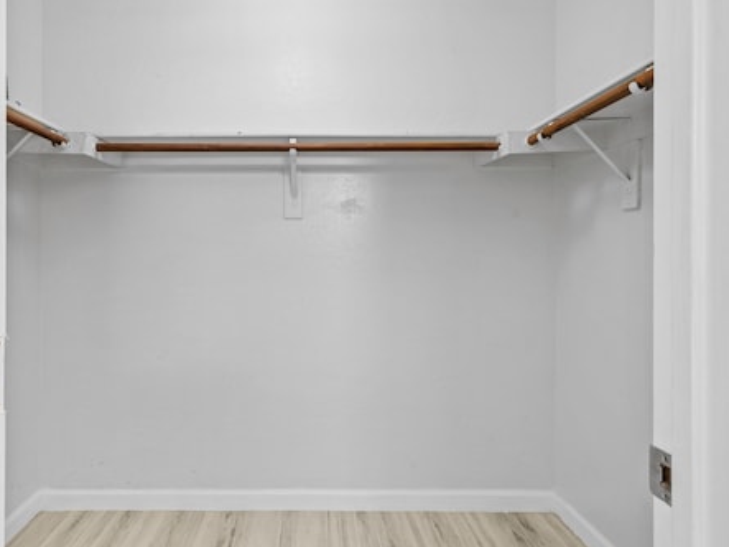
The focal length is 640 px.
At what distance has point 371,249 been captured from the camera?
2.76 meters

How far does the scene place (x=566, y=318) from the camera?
272 centimetres

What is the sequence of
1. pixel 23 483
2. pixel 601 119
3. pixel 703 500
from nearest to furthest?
pixel 703 500 < pixel 601 119 < pixel 23 483

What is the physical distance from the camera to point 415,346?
110 inches

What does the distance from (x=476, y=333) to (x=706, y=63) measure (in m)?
2.18

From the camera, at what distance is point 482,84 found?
276 cm

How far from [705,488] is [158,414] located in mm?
2380

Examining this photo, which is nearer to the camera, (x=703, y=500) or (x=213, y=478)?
(x=703, y=500)

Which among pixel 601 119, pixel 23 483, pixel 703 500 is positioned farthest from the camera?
pixel 23 483

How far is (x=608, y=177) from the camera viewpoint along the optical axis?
7.67ft

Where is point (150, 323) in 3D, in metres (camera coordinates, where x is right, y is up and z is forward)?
(-0.92, -0.22, 2.68)

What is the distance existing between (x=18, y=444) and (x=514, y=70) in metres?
2.54

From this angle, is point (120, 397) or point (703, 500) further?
point (120, 397)

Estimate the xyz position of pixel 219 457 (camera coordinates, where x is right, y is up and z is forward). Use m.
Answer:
(-0.62, -0.79, 2.72)

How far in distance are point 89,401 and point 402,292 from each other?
1418mm

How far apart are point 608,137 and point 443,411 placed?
4.18 feet

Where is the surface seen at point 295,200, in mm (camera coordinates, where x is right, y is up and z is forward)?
(-295, 311, 2696)

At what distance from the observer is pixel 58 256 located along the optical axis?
2.62 m

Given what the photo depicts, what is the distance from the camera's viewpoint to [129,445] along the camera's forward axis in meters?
2.68

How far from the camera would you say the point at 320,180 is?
2.72m

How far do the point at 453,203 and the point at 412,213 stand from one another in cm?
18

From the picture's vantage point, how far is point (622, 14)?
2196 mm

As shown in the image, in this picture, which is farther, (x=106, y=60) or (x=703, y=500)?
(x=106, y=60)
